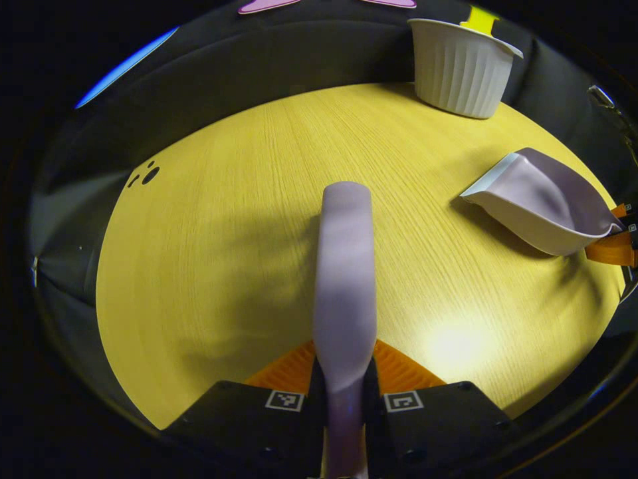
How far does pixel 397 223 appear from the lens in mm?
173

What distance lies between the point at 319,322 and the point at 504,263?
0.175 m

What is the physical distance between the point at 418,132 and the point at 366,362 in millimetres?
294

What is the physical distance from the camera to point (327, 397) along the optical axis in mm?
84

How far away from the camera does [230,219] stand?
7.96 inches

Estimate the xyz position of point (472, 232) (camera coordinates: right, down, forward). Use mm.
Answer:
(140, -8, 159)

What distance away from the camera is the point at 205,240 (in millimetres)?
197

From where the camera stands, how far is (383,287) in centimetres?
15.4

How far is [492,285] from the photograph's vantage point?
134 millimetres

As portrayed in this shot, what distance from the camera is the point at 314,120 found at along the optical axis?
0.883ft

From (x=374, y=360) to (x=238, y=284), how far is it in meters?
0.129

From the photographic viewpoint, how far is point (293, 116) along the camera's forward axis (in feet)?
0.943

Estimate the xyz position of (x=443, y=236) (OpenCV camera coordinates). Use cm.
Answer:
(10.8, -0.4, 16.3)

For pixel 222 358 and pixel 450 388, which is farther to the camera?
pixel 222 358

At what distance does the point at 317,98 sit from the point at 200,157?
0.790ft

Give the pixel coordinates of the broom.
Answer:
(345, 266)

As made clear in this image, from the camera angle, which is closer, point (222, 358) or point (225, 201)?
point (222, 358)

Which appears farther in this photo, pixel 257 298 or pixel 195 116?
pixel 195 116
